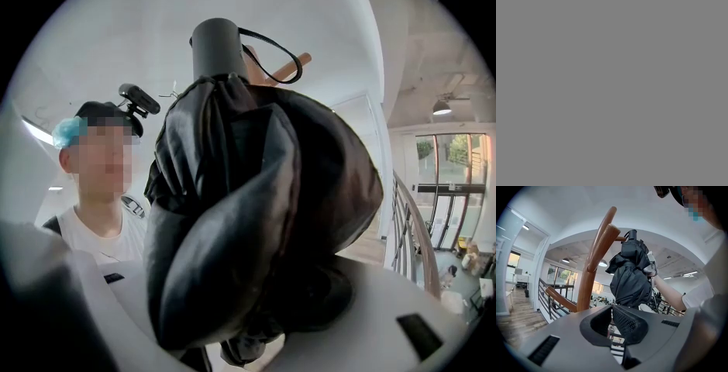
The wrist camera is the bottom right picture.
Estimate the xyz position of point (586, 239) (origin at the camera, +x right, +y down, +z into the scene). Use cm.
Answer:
(-51.1, -79.0, 91.8)

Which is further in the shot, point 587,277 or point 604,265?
point 604,265

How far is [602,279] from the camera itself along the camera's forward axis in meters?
6.175

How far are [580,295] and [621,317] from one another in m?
0.091

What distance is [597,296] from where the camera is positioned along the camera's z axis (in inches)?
247.13

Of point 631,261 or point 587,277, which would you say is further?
point 631,261

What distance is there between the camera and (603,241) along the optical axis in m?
0.064

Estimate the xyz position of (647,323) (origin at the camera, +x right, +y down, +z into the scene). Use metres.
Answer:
(0.039, 0.048, 0.043)

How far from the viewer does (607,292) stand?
20.199 ft

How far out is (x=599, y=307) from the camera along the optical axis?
89 mm

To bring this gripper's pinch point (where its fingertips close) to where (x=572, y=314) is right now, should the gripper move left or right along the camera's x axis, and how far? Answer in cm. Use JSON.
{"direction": "left", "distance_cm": 6.3}

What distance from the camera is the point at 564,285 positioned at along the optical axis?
464.1 centimetres

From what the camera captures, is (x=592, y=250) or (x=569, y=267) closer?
(x=592, y=250)

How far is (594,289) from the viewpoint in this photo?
6310 millimetres

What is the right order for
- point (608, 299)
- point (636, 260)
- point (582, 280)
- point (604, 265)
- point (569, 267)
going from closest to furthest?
point (582, 280) < point (636, 260) < point (604, 265) < point (569, 267) < point (608, 299)

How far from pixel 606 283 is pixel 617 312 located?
20.051 feet

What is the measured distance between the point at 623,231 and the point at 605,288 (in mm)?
5893

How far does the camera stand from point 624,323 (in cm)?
6.8

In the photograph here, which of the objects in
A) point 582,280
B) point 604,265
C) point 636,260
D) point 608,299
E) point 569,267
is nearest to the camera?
point 582,280

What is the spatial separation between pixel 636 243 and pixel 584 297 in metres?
0.191

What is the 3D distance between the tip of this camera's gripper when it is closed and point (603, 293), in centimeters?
642.2

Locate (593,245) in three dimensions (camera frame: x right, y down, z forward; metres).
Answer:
(-0.042, -0.074, 0.112)

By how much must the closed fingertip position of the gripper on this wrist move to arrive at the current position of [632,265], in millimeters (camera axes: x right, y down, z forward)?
(42, -85, 18)

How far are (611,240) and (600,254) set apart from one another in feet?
0.092

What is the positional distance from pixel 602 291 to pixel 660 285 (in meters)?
6.360

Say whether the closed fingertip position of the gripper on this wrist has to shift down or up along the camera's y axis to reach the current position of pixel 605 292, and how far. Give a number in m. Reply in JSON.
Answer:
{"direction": "down", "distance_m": 1.662}

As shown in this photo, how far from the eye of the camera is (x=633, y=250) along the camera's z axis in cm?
12.5
